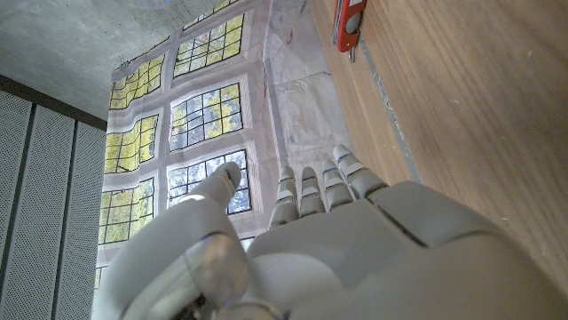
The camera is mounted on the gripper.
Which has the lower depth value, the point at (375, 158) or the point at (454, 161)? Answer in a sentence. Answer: The closer one is the point at (454, 161).
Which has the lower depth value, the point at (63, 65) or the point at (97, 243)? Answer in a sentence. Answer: The closer one is the point at (63, 65).
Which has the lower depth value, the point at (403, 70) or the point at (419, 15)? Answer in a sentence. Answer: The closer one is the point at (419, 15).
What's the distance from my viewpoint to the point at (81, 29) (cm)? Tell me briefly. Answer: Looks like 90.8 cm.
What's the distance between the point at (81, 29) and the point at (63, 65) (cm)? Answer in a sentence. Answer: The distance is about 27.7 cm.
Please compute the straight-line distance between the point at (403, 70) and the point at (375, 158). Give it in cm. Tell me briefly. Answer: Somewhere around 18.9 cm.
